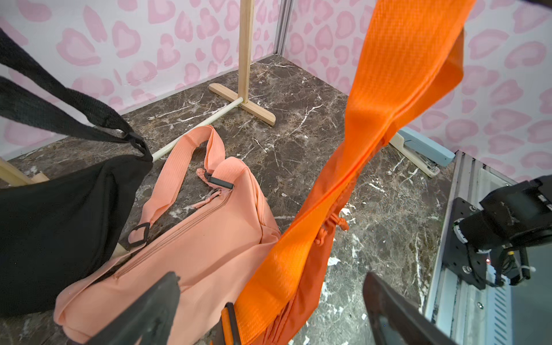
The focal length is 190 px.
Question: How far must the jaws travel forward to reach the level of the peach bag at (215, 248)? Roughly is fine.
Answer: Around 16 cm forward.

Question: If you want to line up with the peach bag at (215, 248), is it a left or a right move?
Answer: I'd say left.

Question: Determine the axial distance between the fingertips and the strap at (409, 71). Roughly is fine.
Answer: Approximately 5 cm.

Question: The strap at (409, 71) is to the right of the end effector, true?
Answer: Yes

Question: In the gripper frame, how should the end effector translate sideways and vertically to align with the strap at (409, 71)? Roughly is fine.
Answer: The alignment correction needed for the strap at (409, 71) in the end effector's frame is 7 cm right and 9 cm up.

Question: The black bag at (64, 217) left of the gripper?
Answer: Yes

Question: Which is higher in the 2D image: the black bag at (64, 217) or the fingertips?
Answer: In the 2D image, the black bag at (64, 217) appears higher than the fingertips.

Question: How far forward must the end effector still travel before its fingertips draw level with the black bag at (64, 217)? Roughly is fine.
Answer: Still 12 cm.

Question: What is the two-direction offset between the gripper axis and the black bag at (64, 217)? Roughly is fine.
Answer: The gripper should go 24 cm left and 6 cm down.

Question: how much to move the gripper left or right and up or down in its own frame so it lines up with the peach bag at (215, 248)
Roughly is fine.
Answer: Aligning the claw with the peach bag at (215, 248) in the gripper frame takes 9 cm left and 15 cm down.

